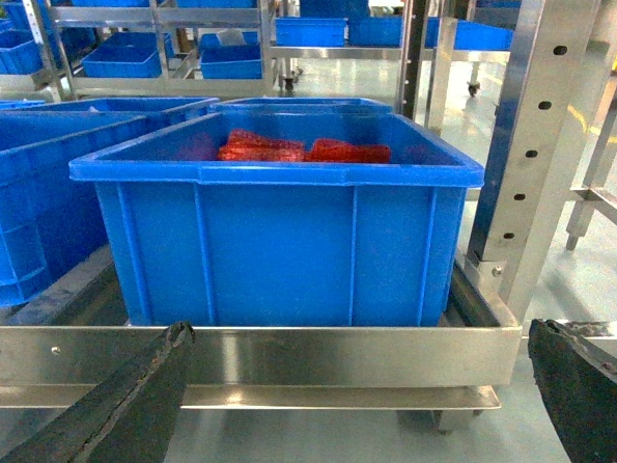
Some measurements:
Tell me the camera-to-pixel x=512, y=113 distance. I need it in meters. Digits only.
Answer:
0.424
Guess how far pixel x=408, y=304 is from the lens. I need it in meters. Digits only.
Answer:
0.397
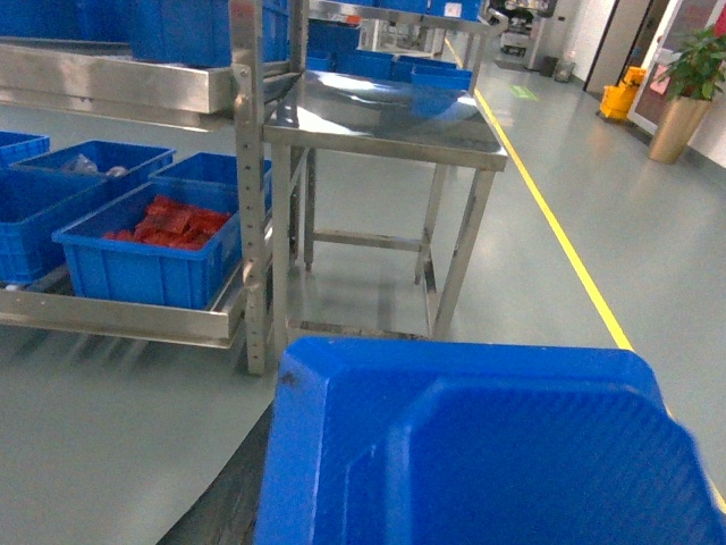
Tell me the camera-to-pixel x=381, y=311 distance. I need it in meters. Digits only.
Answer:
1.765
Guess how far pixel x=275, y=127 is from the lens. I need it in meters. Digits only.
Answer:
0.986
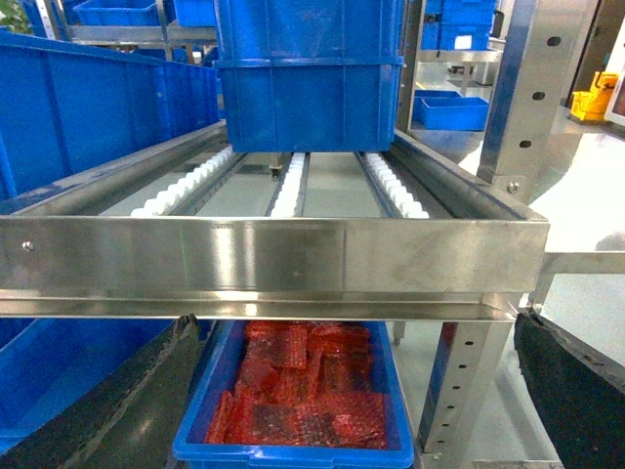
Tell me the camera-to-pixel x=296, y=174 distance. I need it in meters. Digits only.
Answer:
0.595
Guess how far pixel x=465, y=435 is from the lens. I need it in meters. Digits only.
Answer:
0.710
